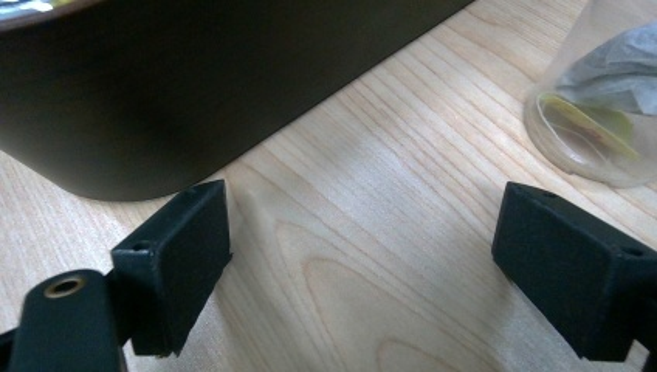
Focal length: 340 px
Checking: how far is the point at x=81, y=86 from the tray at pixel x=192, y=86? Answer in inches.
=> 0.9 inches.
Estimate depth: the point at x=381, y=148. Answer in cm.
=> 11.7 centimeters.
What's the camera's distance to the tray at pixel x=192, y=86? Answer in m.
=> 0.082 meters.
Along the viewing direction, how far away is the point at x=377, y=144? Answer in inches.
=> 4.6 inches.
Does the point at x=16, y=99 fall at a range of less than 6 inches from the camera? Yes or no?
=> Yes.
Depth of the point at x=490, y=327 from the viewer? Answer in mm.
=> 90 millimeters.
